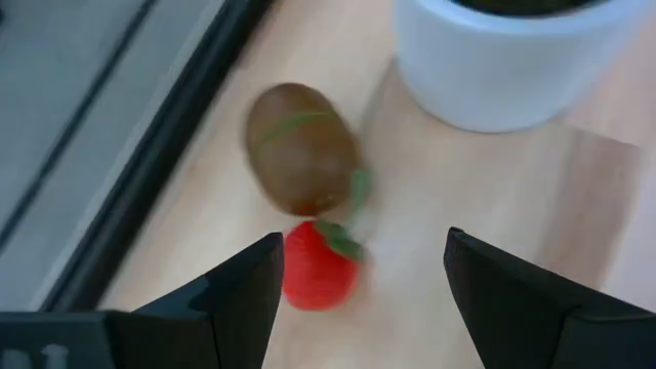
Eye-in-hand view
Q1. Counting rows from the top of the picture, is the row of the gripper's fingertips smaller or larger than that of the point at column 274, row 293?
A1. Smaller.

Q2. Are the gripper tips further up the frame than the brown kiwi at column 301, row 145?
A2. No.

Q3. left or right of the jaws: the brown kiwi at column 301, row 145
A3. Left.

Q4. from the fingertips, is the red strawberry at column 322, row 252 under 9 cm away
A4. Yes.

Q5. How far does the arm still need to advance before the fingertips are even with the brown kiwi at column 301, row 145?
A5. ~4.2 cm.

